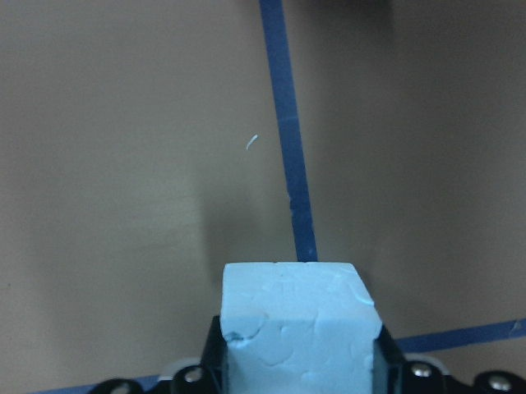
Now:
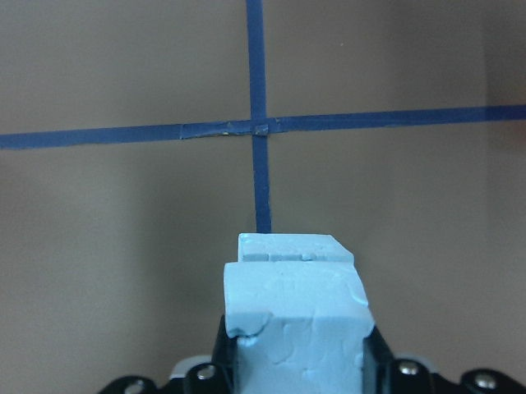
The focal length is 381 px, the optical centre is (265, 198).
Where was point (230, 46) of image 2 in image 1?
out of view
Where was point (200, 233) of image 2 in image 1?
out of view
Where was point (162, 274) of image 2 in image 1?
out of view
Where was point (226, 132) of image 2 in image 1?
out of view
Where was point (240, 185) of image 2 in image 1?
out of view
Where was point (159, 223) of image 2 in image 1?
out of view
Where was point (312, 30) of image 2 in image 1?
out of view
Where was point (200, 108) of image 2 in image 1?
out of view
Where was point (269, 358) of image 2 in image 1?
moved
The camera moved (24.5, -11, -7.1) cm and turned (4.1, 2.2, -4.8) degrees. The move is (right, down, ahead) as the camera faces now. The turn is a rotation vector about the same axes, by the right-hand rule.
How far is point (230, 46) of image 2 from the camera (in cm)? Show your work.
Match in image 1: out of view, so can't triangulate
Depth by eye ≈ 24.0 cm
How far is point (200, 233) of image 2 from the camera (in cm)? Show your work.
Match in image 1: out of view, so can't triangulate
Depth by eye ≈ 25.0 cm
